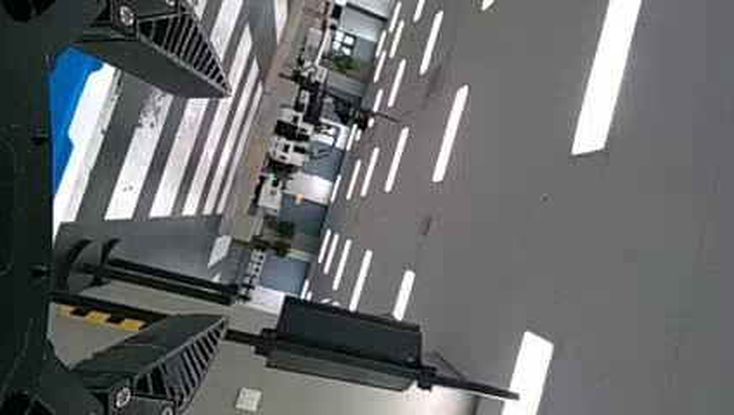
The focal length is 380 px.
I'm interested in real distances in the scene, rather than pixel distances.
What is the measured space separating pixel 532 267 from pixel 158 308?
2398mm

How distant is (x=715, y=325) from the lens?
4.538 ft

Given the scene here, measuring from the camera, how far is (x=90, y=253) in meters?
2.159

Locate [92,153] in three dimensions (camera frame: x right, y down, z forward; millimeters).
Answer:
(-1426, -272, 1925)

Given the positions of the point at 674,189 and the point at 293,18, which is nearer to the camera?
the point at 674,189

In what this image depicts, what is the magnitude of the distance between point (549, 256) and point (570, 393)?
778 mm

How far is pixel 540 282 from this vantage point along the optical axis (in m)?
2.334

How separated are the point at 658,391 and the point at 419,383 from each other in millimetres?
961

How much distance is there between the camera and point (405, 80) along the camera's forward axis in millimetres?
7801

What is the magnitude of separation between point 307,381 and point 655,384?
1.778 metres

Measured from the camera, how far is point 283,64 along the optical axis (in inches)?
271.22

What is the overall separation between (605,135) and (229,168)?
460.7 centimetres

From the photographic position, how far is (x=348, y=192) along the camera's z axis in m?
9.979

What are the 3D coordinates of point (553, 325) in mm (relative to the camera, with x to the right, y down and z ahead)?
(1057, 690, 2126)

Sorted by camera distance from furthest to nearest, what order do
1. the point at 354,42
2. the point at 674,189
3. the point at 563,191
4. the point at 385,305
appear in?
the point at 354,42 > the point at 385,305 > the point at 563,191 > the point at 674,189

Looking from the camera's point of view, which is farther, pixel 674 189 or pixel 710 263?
pixel 674 189

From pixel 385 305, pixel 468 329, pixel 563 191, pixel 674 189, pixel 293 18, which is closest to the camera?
pixel 674 189

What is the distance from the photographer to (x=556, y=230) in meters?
2.333

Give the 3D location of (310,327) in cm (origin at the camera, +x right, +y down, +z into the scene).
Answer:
(-26.0, 55.8, 170.5)

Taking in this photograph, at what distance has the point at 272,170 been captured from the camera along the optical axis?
9.033 meters

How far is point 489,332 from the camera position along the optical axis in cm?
267.3

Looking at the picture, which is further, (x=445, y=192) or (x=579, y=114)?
(x=445, y=192)

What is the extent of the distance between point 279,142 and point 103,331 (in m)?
7.174
